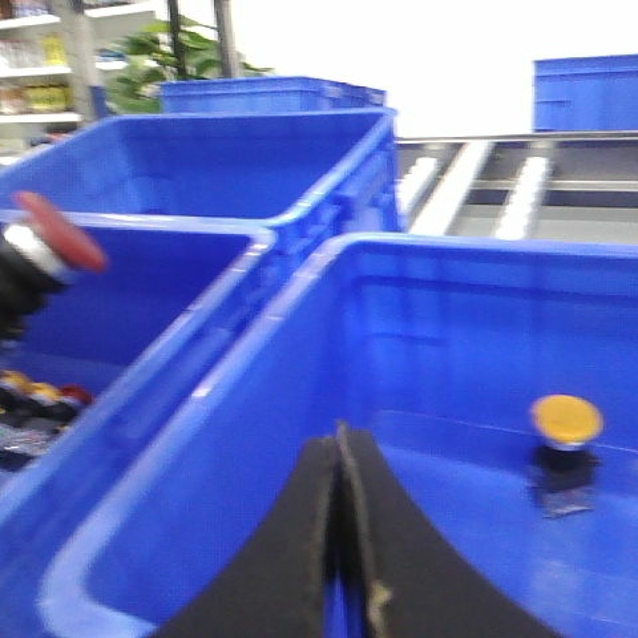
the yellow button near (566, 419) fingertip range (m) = 0.308
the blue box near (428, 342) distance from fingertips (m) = 0.363
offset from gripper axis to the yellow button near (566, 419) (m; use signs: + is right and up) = (0.141, -0.130)
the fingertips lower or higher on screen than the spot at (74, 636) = higher
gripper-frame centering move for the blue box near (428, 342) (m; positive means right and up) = (0.073, -0.121)
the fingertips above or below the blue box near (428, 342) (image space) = below
